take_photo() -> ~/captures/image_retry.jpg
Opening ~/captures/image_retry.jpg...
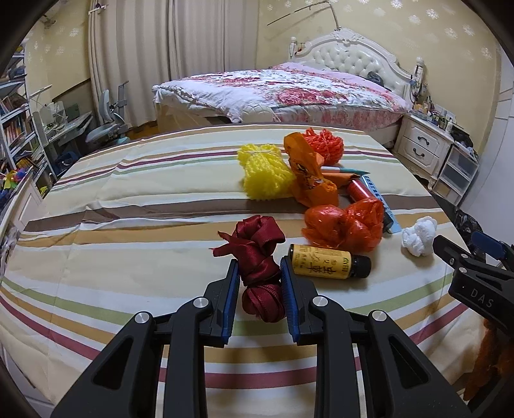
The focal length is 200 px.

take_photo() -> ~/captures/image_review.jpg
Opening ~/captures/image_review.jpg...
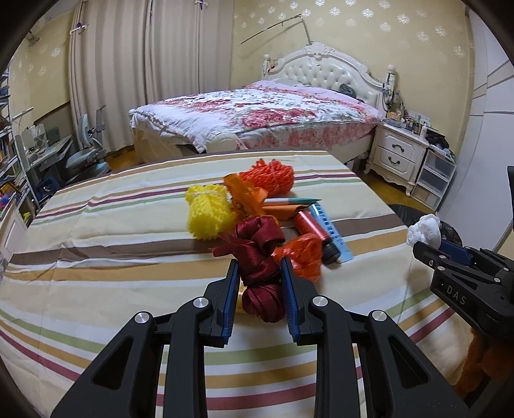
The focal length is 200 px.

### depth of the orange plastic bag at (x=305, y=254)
approx. 165mm

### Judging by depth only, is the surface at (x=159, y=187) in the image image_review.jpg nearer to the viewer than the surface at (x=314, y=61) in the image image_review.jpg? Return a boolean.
true

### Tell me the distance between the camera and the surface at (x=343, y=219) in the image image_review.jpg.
approx. 261mm

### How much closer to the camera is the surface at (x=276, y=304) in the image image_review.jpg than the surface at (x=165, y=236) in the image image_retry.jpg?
80mm

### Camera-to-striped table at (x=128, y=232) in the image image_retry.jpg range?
approx. 186mm

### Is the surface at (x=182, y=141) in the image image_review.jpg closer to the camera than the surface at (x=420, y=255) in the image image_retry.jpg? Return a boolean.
false

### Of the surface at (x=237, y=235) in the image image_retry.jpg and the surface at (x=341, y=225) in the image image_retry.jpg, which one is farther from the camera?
the surface at (x=341, y=225) in the image image_retry.jpg

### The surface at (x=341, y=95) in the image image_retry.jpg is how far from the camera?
approx. 803mm

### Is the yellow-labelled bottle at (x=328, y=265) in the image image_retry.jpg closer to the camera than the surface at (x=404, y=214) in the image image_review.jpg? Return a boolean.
true

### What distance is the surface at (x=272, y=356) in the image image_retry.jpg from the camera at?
approx. 111mm

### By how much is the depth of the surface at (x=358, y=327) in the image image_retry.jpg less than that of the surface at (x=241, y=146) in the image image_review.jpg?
534mm

